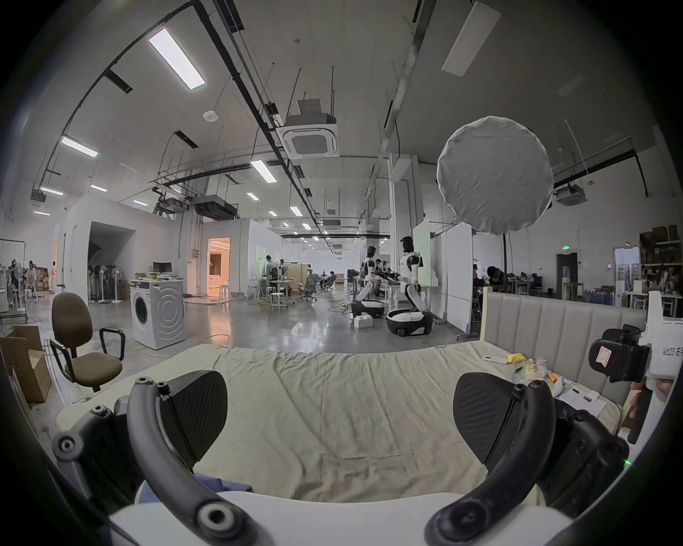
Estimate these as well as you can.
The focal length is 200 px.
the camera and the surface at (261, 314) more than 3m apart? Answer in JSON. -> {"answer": true}
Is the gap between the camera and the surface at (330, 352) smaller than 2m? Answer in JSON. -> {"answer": false}
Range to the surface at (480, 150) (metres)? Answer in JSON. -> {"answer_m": 0.907}
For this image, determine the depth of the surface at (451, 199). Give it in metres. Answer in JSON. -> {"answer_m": 1.255}
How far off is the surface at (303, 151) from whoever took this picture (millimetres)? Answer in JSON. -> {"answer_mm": 3331}
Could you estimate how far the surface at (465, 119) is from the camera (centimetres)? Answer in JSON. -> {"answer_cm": 354.9}
